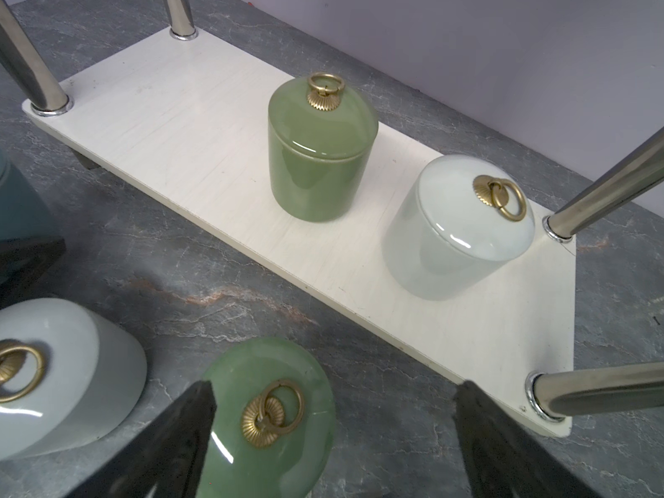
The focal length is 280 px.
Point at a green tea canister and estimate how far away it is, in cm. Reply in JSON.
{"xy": [318, 161], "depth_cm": 17.7}
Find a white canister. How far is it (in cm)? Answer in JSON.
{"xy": [36, 378], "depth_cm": 13.8}
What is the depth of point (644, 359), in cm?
30.5
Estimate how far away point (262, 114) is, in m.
0.289
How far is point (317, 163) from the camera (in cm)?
17.8
